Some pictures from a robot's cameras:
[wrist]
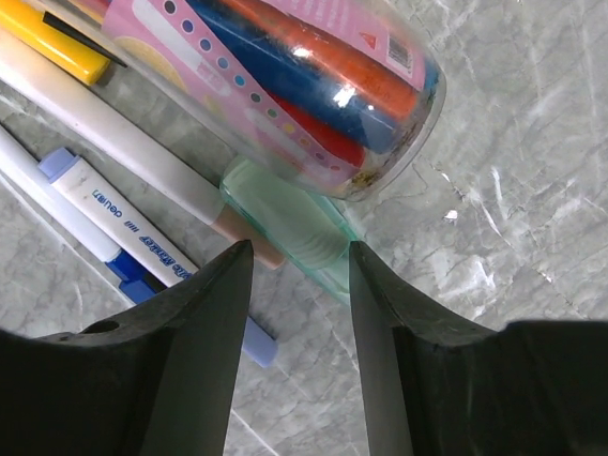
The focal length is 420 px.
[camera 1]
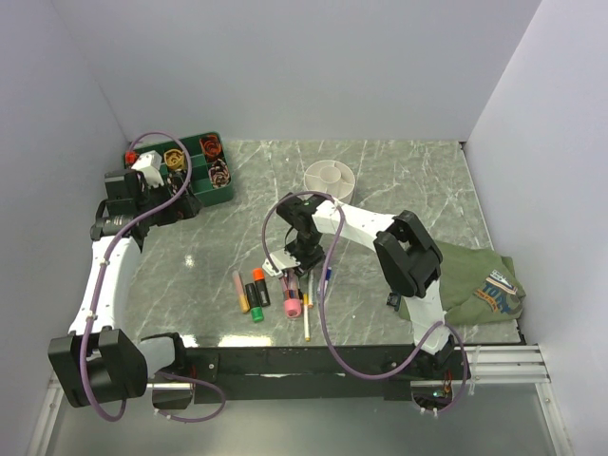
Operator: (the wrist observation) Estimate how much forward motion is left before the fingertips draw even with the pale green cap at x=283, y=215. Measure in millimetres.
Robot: 5 mm
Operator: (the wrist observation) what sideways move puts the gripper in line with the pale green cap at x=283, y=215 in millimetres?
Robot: left by 4 mm
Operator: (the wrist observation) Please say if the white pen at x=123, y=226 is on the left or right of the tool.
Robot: left
